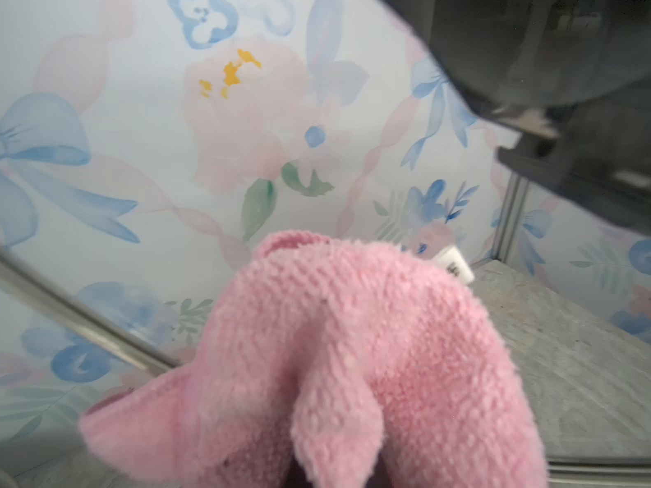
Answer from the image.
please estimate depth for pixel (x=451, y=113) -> Close to 18.8 inches.
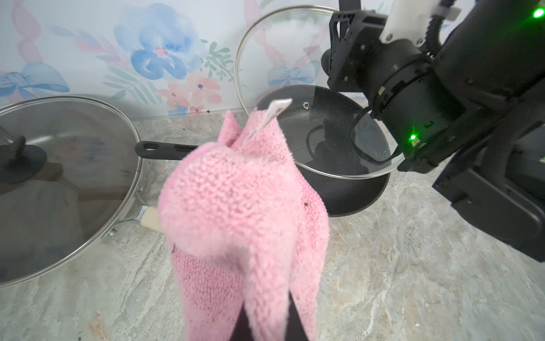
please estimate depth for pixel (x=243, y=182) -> Close to 2.8 inches.
